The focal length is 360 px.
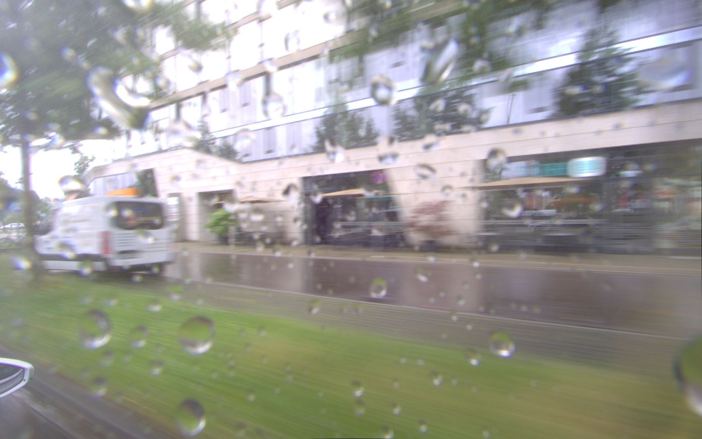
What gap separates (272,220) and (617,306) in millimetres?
18066

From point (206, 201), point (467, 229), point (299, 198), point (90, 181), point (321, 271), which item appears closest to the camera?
point (321, 271)

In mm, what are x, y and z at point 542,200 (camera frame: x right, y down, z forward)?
(7489, -975, 14052)

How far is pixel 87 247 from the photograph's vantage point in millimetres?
9778

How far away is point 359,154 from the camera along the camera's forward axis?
18268 millimetres

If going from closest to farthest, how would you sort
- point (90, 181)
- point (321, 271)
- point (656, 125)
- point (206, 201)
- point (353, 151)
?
point (321, 271), point (656, 125), point (353, 151), point (206, 201), point (90, 181)

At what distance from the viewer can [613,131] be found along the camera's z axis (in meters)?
12.7

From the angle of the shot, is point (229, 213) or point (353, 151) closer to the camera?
point (353, 151)

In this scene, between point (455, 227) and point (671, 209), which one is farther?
point (455, 227)

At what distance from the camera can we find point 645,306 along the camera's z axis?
6294 millimetres

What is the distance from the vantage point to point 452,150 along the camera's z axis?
1575 centimetres

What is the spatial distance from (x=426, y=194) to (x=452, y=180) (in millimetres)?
1303

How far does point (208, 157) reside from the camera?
24.7 metres

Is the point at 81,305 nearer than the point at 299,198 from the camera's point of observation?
Yes

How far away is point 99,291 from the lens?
6742mm

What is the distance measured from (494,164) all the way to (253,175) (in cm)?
1420

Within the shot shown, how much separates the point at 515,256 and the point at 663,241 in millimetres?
4778

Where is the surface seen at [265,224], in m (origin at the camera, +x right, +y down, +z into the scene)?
(-5.28, -0.10, 21.99)

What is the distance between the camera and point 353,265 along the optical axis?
12419 mm

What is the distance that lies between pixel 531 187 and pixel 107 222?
13.9 meters

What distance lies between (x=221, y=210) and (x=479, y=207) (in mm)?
16026

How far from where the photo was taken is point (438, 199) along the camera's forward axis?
16150mm

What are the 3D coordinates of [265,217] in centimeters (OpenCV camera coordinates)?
(-527, -52, 2196)
